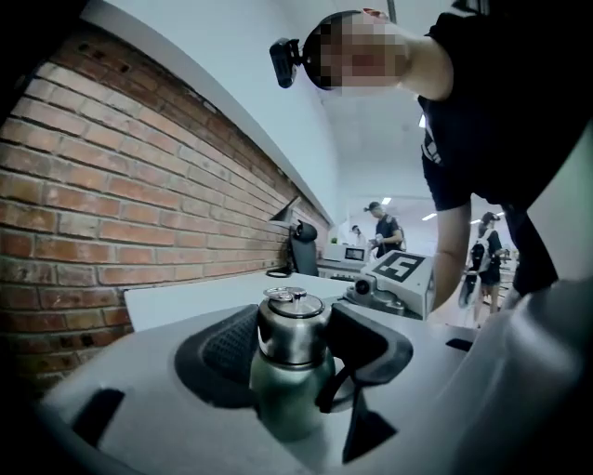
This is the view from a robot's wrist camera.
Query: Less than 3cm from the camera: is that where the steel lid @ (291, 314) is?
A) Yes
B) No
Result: B) No
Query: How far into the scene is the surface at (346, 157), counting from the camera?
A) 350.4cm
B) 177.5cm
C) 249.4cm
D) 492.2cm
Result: C) 249.4cm
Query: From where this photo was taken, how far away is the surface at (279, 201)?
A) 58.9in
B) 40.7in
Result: B) 40.7in
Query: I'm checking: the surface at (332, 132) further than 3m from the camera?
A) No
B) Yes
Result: A) No
